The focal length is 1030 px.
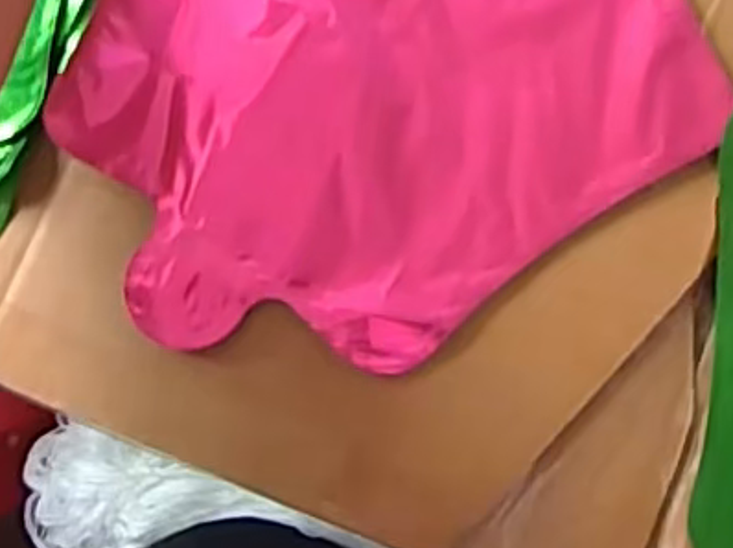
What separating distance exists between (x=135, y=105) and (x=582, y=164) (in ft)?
0.541

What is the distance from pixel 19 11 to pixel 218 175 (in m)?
0.089

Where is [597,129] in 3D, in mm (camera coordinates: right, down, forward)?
(84, -53, 371)

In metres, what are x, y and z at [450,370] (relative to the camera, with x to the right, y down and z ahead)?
(0.030, 0.034, 0.370)

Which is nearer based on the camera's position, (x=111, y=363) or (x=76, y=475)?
(x=111, y=363)

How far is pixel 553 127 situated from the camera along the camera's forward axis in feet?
1.222

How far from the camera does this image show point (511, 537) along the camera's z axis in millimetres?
368

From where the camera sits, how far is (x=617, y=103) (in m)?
0.372

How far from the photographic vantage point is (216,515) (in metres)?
0.564

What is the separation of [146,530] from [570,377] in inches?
11.76

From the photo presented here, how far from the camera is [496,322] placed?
370 mm

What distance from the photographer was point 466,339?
0.369 m

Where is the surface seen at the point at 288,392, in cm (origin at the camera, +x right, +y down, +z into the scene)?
(-2.8, 4.2, 37.1)

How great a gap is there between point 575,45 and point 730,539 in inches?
7.31

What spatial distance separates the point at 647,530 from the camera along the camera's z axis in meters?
0.370

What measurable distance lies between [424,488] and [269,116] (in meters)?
0.144

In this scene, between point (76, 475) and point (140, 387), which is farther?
point (76, 475)

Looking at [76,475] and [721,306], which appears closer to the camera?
[721,306]

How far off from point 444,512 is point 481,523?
14mm

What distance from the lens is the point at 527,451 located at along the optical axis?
1.212 ft

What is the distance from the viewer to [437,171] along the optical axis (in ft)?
1.219
